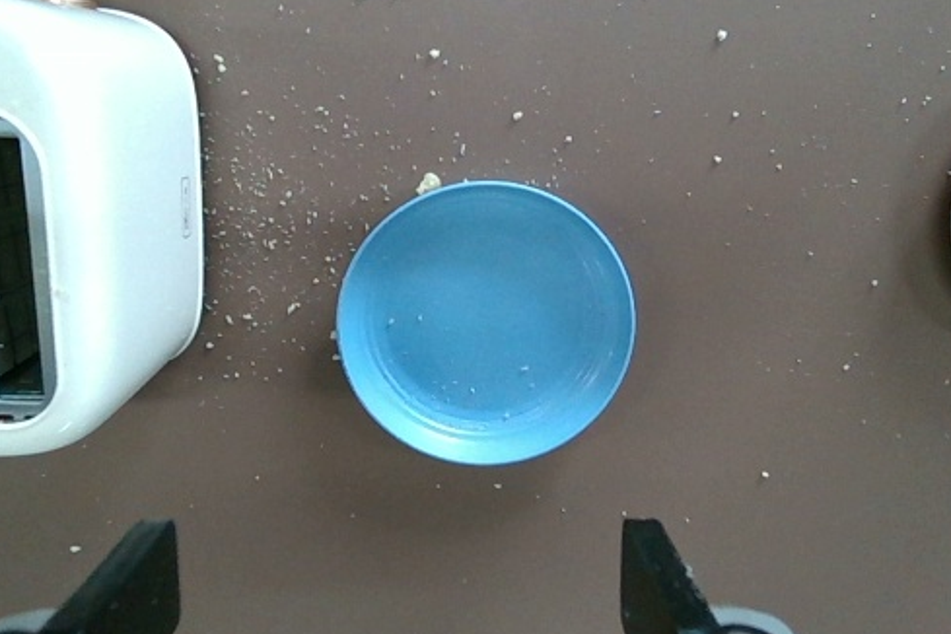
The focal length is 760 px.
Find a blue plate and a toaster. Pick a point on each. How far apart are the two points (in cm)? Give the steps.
Blue plate: pixel (485, 329), depth ≈ 52.0 cm
Toaster: pixel (47, 111), depth ≈ 33.0 cm
Offset across the image ≈ 23.2 cm
Depth offset = 52.0 - 33.0 = 19.0 cm
Total distance = √(offset across the image² + depth offset²) = √(23.2² + 19.0²) = 30.0 cm
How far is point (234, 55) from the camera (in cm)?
48.1
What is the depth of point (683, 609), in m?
0.115
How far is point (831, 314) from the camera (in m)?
0.527
